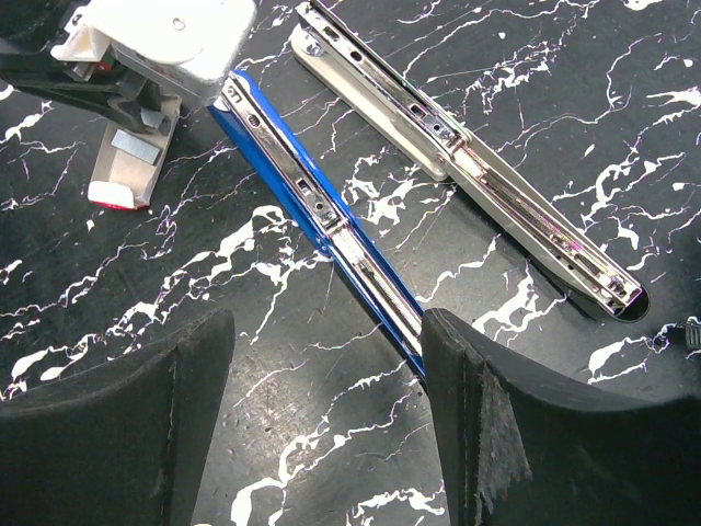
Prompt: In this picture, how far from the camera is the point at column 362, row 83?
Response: ~291 millimetres.

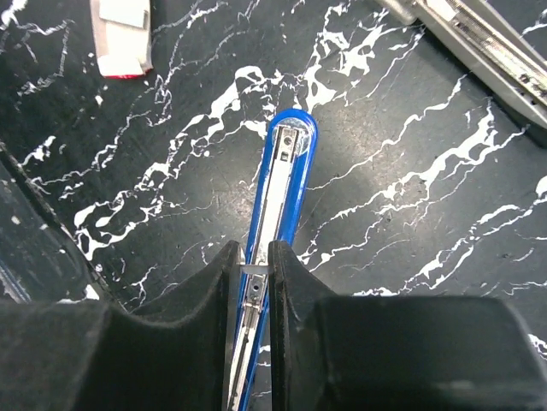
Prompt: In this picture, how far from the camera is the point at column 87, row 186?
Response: ~282 millimetres.

